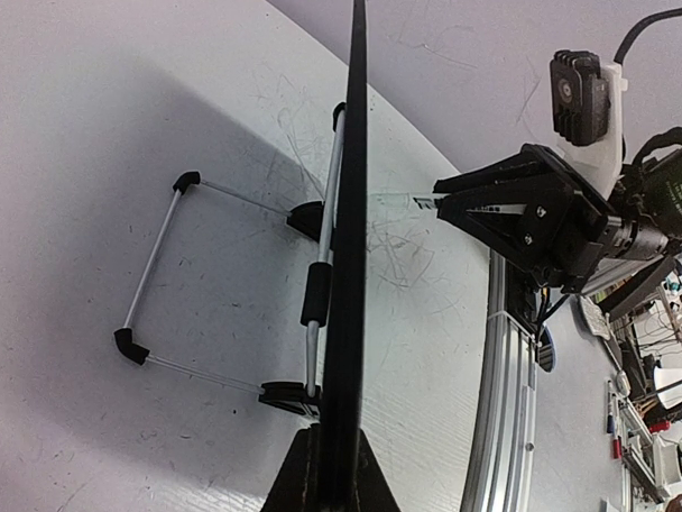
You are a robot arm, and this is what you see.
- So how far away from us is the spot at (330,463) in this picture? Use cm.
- 6.3 centimeters
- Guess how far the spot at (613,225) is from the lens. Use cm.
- 18.6 centimeters
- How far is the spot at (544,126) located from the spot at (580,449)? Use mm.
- 545 millimeters
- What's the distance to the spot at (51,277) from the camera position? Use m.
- 0.193 meters
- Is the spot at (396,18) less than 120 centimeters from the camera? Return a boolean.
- True
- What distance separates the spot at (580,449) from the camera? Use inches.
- 18.8 inches
